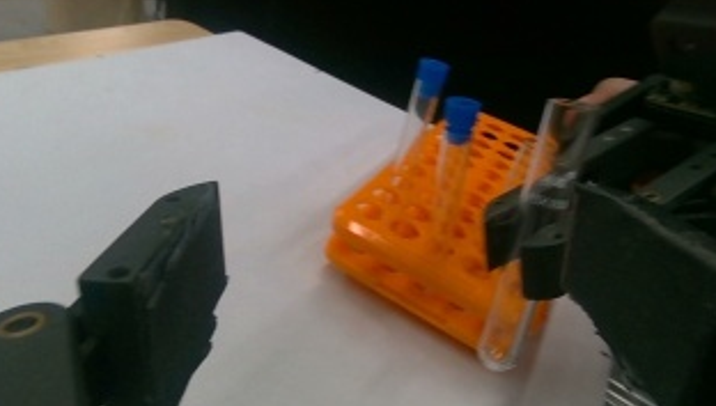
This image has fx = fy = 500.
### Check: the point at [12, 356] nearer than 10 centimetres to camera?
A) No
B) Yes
B

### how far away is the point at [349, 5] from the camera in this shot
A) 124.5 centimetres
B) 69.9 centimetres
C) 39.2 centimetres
A

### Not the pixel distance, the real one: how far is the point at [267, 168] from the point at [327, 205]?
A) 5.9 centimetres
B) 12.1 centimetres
A

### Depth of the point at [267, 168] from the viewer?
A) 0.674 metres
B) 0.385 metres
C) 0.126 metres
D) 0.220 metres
B

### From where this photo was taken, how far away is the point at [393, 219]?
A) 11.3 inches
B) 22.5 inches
A

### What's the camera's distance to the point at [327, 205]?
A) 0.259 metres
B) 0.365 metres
B

